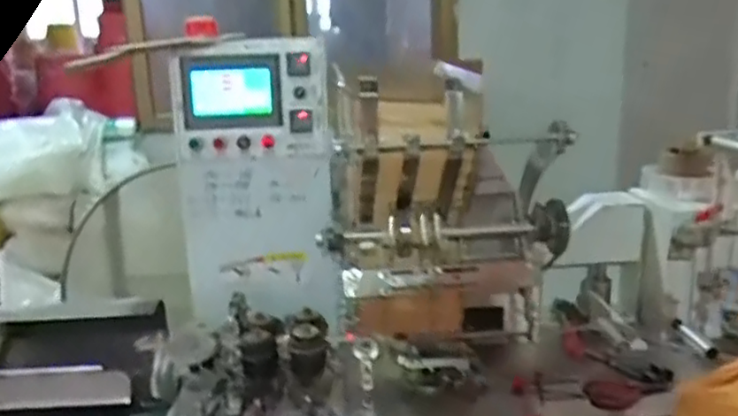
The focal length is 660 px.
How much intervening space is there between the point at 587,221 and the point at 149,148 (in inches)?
77.61

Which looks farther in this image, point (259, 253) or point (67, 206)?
point (67, 206)

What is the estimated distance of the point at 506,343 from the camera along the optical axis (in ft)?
4.834

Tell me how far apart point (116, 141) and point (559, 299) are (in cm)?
197.6

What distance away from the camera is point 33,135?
2.550 m

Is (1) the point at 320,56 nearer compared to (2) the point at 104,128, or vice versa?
(1) the point at 320,56

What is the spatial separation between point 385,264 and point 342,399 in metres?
0.297

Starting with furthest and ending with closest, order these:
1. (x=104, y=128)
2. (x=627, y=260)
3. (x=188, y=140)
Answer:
(x=104, y=128) → (x=627, y=260) → (x=188, y=140)

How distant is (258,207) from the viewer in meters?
1.375

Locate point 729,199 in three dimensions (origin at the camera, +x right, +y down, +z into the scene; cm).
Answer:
(73.2, -1.7, 134.3)

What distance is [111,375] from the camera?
1.239m

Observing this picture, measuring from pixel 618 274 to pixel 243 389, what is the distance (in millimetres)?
884

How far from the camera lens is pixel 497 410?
1.278 meters

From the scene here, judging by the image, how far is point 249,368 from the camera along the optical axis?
1256 millimetres

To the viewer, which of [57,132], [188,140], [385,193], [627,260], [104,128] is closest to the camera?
[385,193]

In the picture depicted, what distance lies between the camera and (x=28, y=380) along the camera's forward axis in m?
1.227

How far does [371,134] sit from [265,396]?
1.747ft

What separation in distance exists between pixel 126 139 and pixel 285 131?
1.665m

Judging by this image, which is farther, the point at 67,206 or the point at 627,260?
the point at 67,206

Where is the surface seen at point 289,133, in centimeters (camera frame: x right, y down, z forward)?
(-16.5, -15.5, 137.5)

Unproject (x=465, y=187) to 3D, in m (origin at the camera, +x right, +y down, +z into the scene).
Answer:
(0.176, -0.038, 1.214)

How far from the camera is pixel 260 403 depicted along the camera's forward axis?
4.040 ft

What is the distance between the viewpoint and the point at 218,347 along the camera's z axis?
1.253 m
